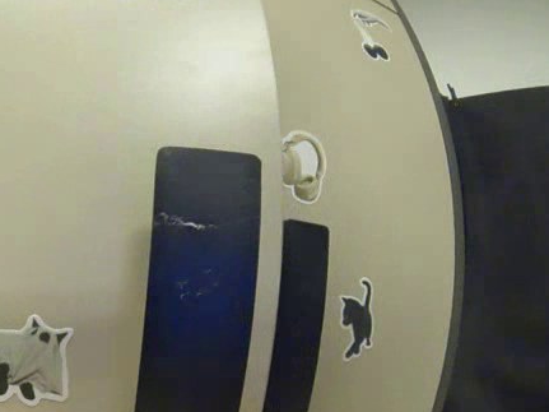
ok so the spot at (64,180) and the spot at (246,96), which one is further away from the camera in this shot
The farther one is the spot at (246,96).
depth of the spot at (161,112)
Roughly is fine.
It's 151 mm away.
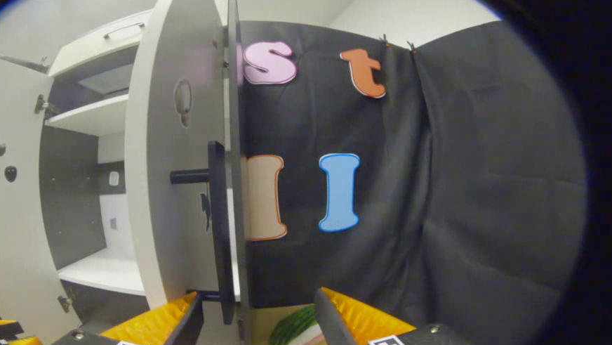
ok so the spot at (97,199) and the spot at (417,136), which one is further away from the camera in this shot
The farther one is the spot at (417,136).
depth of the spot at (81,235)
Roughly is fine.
It's 390 mm away.
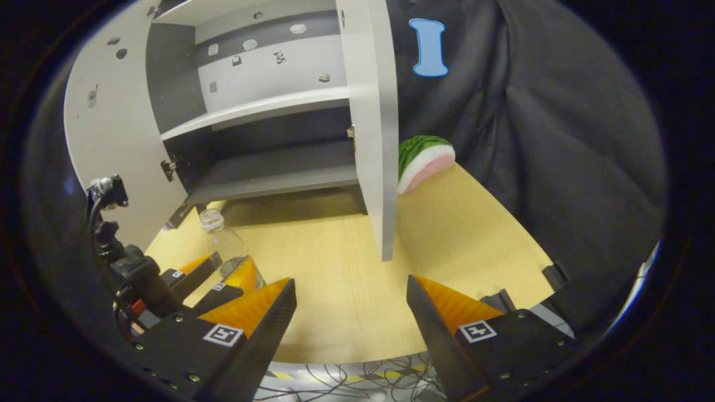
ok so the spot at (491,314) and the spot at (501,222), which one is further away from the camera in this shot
The farther one is the spot at (501,222).
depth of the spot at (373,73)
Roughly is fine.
It's 150 mm away.
